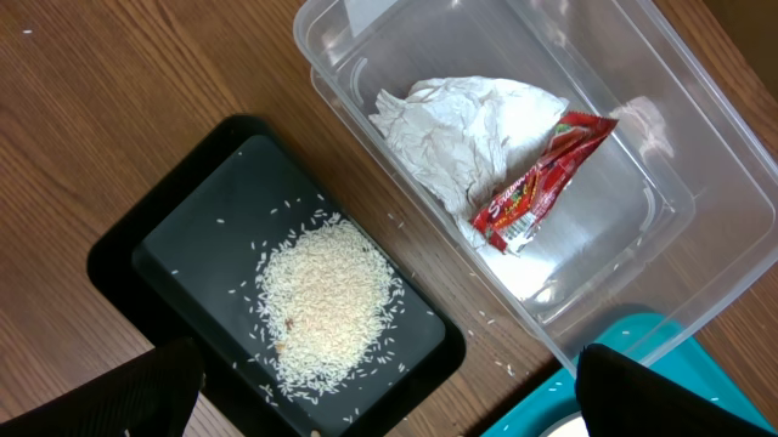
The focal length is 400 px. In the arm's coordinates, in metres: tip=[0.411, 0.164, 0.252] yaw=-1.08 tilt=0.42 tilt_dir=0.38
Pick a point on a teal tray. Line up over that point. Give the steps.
Teal tray: pixel (687, 365)
Going straight down, the gripper lands at: (375, 248)
Error right in the picture ≈ 0.288 m
Error up in the picture ≈ -0.106 m
Picture right, in the arm's axes = (cos(yaw), sin(yaw)) = (cos(-1.08), sin(-1.08)) = (0.471, -0.882)
Picture up, in the arm's axes = (-sin(yaw), cos(yaw)) = (0.882, 0.471)
Move = error right × picture right + error up × picture up = 0.288 × (0.471, -0.882) + (-0.106) × (0.882, 0.471) = (0.042, -0.304) m
Target = tip + move = (0.411, 0.164) + (0.042, -0.304) = (0.453, -0.140) m
Distance to move = √(0.042² + (-0.304)²) = 0.307 m
Lined up to begin with (within 0.02 m)? 0.307 ≥ 0.02, so no
